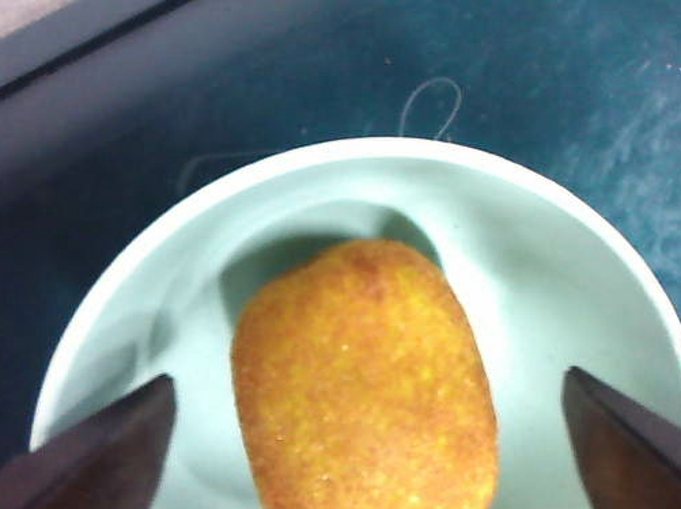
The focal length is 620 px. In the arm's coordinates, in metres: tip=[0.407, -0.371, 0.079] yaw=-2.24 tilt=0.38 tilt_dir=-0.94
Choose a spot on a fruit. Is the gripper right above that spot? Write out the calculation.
Fruit: at (364, 399)
Spot straight below the gripper: (376, 388)
Offset right in the picture ≈ -0.002 m
Offset up in the picture ≈ -0.002 m
Picture right, in the arm's axes = (cos(yaw), sin(yaw)) = (cos(-2.24), sin(-2.24)) = (-0.620, -0.784)
Picture up, in the arm's axes = (-sin(yaw), cos(yaw)) = (0.784, -0.620)
Move = offset right × picture right + offset up × picture up = -0.002 × (-0.620, -0.784) + (-0.002) × (0.784, -0.620) = (0.000, 0.003) m
Target = tip + move = (0.407, -0.371) + (0.000, 0.003) = (0.407, -0.368) m
Length of the move = √(0.000² + 0.003²) = 0.003 m
Lined up (within 0.02 m)? 0.003 < 0.02, so yes
